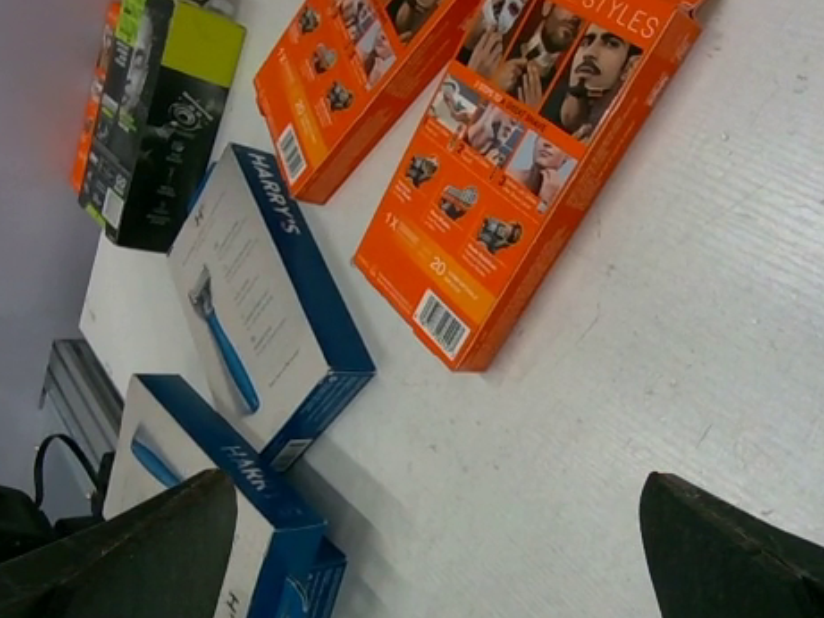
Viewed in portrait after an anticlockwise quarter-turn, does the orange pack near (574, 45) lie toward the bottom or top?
top
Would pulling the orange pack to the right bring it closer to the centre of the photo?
no
